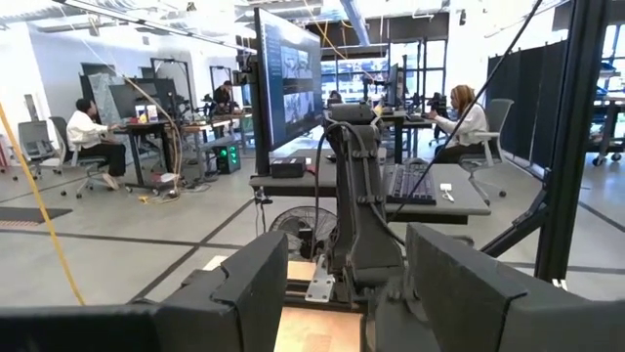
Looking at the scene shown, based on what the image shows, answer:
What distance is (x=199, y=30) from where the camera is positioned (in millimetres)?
5060

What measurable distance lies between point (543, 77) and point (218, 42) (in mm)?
4661

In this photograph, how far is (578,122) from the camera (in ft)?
1.545

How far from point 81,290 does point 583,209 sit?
4.297m

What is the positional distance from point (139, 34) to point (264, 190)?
5.258m

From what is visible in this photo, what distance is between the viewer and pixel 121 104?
3720 millimetres

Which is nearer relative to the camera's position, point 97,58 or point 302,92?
point 302,92

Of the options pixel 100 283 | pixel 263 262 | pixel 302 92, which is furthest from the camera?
pixel 100 283

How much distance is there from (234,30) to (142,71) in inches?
63.14

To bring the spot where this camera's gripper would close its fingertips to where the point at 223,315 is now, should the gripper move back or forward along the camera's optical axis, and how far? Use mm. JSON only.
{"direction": "back", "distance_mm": 56}

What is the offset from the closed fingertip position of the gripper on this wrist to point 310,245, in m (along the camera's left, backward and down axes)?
(0.041, -1.854, 0.394)

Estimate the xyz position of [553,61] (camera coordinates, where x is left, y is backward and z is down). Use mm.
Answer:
(-2746, -3605, -1358)

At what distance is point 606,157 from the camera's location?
168.84 inches

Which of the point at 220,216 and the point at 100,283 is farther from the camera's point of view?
the point at 220,216

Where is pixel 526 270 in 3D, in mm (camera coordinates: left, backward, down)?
(-1444, -2136, 622)

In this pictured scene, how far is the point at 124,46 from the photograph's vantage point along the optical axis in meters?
5.009

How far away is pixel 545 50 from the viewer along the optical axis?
3.718 m

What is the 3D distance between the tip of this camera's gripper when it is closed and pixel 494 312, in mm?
55

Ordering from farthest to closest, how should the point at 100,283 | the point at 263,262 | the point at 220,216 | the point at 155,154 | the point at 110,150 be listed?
the point at 155,154
the point at 110,150
the point at 220,216
the point at 100,283
the point at 263,262

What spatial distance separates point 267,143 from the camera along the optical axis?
101.7cm

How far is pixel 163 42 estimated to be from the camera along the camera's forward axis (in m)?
5.097

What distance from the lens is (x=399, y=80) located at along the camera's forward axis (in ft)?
10.721

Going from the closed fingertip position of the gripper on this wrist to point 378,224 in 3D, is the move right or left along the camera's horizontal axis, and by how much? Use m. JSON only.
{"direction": "right", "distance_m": 0.068}

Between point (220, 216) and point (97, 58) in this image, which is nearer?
point (220, 216)

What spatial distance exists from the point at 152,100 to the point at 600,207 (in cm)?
497.8

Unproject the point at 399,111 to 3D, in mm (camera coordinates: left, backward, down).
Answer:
(-881, -3280, -696)

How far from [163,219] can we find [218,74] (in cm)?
300.7
